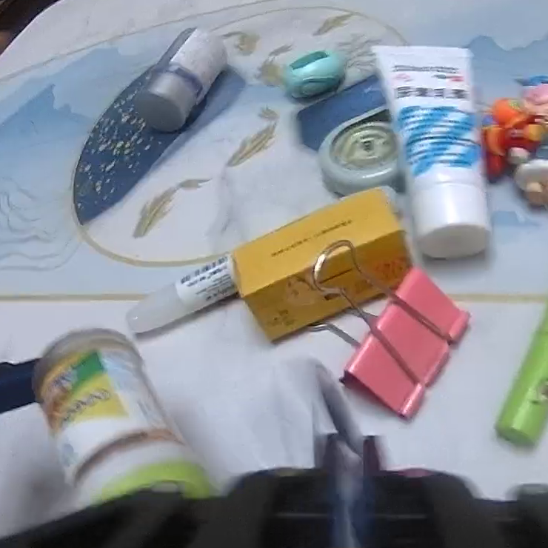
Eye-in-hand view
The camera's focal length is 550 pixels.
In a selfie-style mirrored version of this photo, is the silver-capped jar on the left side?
No.
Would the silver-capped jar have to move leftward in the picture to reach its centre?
No.
